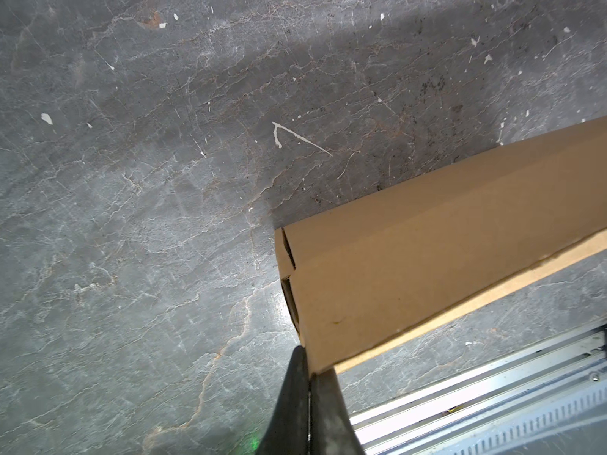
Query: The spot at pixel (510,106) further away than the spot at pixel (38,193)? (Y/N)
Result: Y
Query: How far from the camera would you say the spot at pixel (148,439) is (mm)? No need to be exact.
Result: 292 mm
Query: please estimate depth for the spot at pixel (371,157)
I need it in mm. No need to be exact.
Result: 278 mm
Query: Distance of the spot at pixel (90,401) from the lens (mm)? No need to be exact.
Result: 278 mm
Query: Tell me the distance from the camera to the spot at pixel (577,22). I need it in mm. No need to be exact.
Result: 288 mm
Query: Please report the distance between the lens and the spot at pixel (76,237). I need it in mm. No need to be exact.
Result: 251 mm
